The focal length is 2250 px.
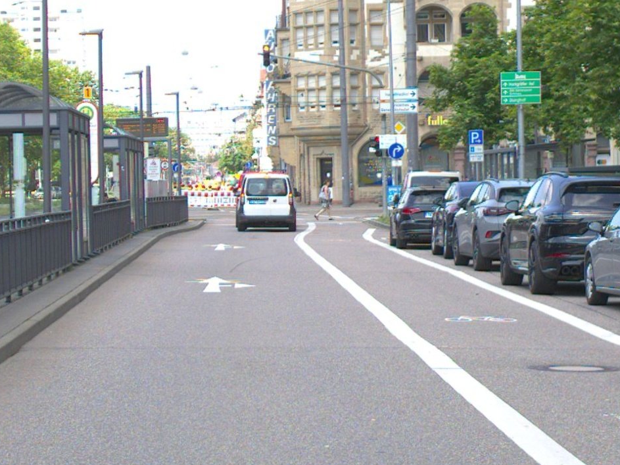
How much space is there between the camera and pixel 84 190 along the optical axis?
118 feet

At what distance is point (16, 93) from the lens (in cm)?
3734

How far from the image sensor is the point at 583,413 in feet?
49.7

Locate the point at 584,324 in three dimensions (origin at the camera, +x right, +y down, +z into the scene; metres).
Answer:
(3.02, 1.01, 24.82)

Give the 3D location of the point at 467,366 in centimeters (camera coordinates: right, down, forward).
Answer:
(133, 112, 1897)

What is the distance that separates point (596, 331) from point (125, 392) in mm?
8441

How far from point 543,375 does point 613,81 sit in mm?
33243

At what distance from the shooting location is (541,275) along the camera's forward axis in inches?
1311

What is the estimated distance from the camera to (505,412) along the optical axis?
49.8ft

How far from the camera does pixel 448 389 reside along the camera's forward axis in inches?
660

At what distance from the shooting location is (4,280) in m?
23.3

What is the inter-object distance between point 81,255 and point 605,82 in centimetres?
2001

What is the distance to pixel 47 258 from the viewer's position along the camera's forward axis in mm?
27955

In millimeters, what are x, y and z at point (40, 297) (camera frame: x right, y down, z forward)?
(-3278, 783, 27347)

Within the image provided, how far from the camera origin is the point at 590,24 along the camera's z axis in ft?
164
